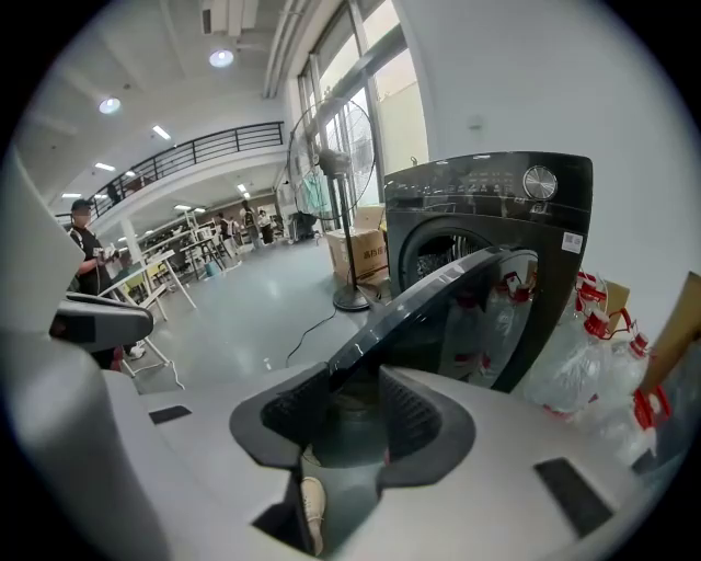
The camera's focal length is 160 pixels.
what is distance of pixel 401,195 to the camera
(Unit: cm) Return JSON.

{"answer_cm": 50.9}

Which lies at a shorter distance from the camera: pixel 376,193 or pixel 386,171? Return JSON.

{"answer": "pixel 386,171"}

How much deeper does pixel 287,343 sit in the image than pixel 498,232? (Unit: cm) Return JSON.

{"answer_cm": 79.7}

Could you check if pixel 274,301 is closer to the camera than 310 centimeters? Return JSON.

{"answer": true}

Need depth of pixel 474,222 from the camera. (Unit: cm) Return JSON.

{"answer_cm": 33.3}

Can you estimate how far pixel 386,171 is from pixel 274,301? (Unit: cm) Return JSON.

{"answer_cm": 207.5}

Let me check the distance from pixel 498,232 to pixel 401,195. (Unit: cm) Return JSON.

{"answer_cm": 32.8}

